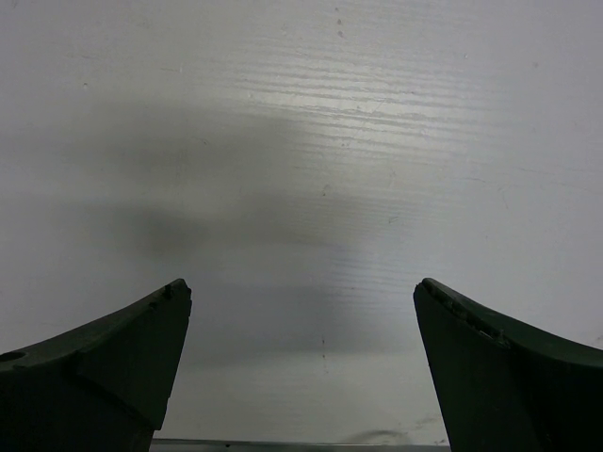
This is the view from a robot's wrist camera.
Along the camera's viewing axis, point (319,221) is 19.4cm out.
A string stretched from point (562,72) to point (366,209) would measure 11.9cm.
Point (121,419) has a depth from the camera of 9.2cm.
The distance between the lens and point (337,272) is 20.2cm.
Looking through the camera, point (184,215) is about 18.8cm away.
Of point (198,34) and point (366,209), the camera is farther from point (366,209).
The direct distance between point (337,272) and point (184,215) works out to 8.6cm.
